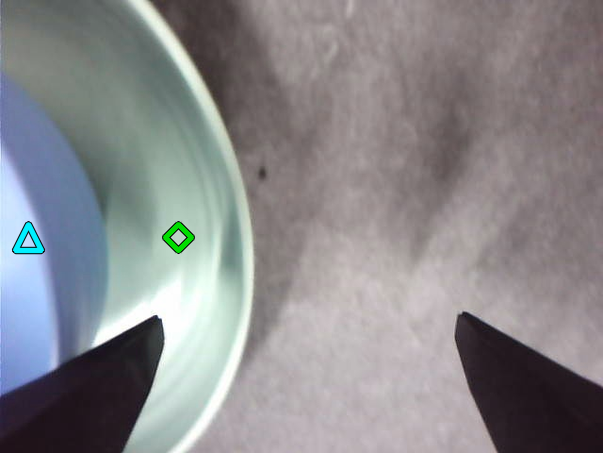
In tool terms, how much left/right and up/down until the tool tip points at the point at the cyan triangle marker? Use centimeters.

left 5.5, up 4.0

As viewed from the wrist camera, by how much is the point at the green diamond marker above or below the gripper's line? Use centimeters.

up 1.3

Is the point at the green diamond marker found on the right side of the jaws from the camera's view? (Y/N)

N

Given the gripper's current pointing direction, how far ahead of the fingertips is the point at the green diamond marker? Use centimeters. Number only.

3.5

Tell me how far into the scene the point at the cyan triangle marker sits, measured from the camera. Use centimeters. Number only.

8.3

